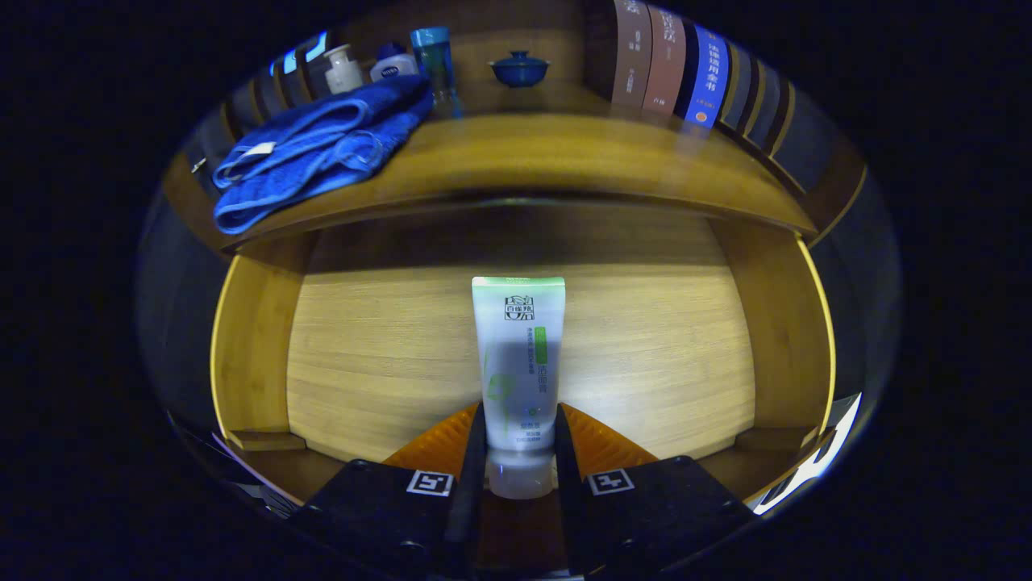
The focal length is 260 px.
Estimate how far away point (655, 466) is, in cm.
6.0
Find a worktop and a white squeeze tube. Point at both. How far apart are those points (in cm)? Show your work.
Worktop: at (564, 161), depth: about 11.7 cm
White squeeze tube: at (518, 363), depth: about 10.8 cm
Offset in the image plane: about 11.5 cm
Depth offset = 11.7 - 10.8 = 0.9 cm
Distance = sqrt(offset in the image plane^2 + depth offset^2) = sqrt(11.5^2 + 0.9^2) = 11.5 cm
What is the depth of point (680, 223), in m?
0.249
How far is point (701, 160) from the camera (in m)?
0.125
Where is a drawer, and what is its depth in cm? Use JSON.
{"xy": [363, 355], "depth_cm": 20.1}
